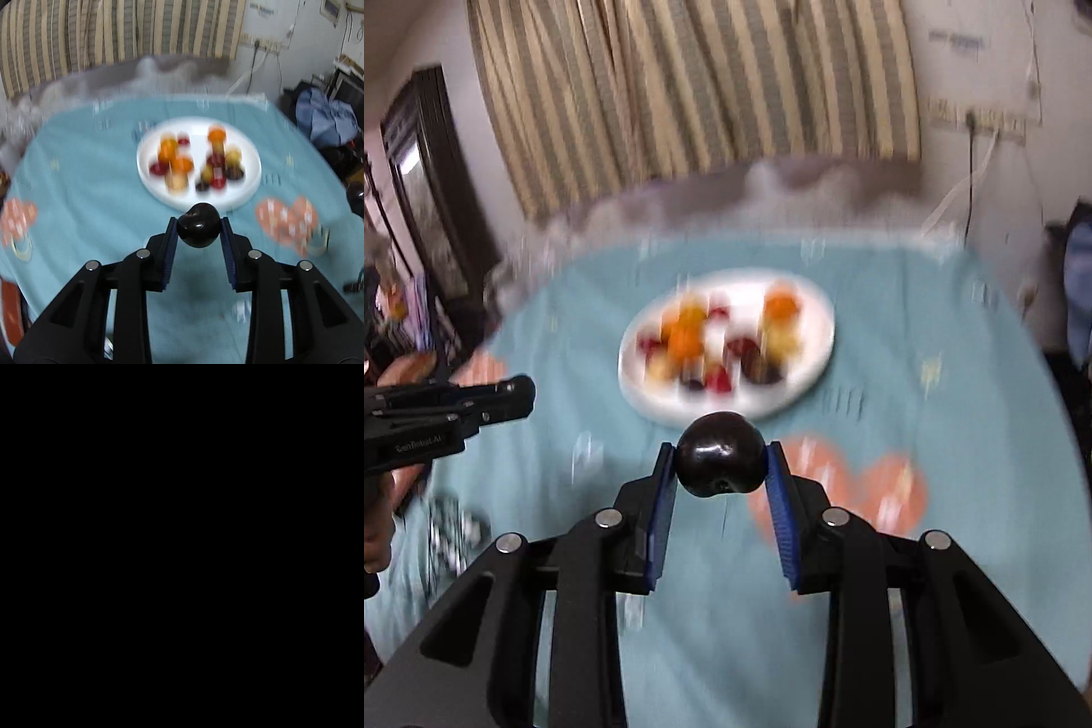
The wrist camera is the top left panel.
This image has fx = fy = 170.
100 millimetres: is the white plate @ [243, 193] farther than that from the camera? yes
Check which of the spot at pixel [263, 207] and the spot at pixel [123, 48] is farther from the camera. the spot at pixel [123, 48]
How far is the dark plum @ [198, 228] from where the picture was taken? [millimeters] 110 millimetres
Give me the range from the camera to the spot at pixel [135, 72]. [millimeters] 835 millimetres
closer to camera: the spot at pixel [97, 91] or the light blue cloth @ [86, 168]? the light blue cloth @ [86, 168]
How much more remote from the camera is the spot at pixel [197, 68] than the spot at pixel [307, 305]? [millimeters] 849 millimetres
